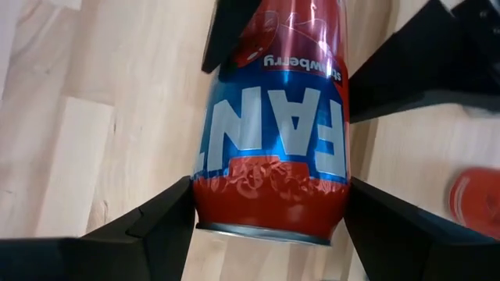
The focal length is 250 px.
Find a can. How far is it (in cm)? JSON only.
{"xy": [271, 176], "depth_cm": 8.0}
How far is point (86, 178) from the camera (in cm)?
24.0
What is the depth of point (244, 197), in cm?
8.1
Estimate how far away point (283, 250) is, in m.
0.285
